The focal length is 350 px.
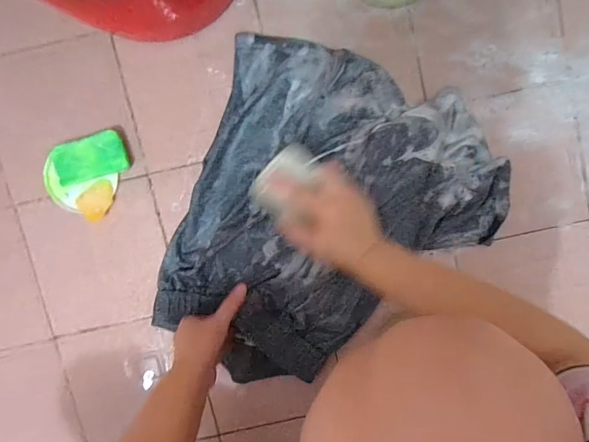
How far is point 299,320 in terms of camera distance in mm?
494

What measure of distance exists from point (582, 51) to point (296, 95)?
0.404 metres

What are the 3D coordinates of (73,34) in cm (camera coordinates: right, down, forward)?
(-29.5, -25.2, 50.8)

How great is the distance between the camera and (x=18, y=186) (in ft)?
1.795

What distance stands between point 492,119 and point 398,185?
0.161m

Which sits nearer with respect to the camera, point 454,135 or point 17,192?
point 454,135

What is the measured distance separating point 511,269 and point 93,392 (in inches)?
25.69

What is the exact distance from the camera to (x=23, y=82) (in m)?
0.526

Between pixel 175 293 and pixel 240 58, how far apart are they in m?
0.332

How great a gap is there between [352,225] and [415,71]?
9.77 inches

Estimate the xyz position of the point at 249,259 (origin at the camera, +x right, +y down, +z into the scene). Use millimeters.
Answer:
(-63, 55, 514)

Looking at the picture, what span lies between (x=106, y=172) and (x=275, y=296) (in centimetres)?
28.7

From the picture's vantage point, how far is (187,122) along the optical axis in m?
0.519

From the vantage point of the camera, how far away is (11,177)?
547mm

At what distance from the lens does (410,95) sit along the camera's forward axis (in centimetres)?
47.8

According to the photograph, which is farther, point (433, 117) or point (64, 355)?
point (64, 355)

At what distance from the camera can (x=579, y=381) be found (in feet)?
0.710

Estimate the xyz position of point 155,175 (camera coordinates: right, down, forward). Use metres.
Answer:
(-0.197, -0.065, 0.527)

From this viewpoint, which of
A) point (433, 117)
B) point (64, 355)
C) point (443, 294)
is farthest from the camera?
point (64, 355)

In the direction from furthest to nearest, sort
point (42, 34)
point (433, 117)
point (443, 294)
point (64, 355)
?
1. point (64, 355)
2. point (42, 34)
3. point (433, 117)
4. point (443, 294)

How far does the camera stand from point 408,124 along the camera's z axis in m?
0.468

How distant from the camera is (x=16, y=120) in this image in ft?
1.767
